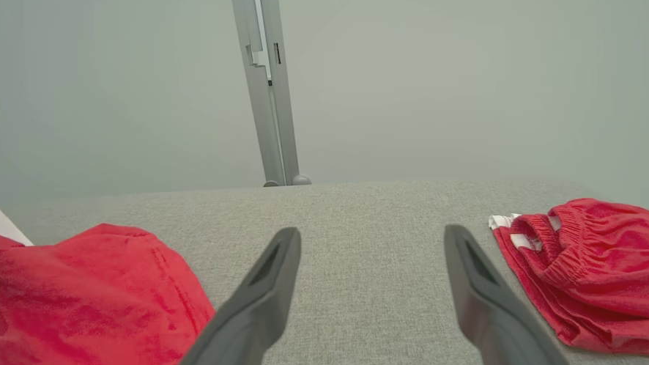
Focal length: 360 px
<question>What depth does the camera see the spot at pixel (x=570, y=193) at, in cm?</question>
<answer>38.9 cm</answer>
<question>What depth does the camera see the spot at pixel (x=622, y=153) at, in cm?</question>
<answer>57.8 cm</answer>
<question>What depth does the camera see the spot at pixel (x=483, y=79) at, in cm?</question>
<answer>54.8 cm</answer>
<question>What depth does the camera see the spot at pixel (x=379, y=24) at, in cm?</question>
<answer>53.1 cm</answer>
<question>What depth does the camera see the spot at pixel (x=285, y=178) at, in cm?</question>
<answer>66.6 cm</answer>
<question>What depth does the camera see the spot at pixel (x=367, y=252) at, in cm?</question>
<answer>30.7 cm</answer>
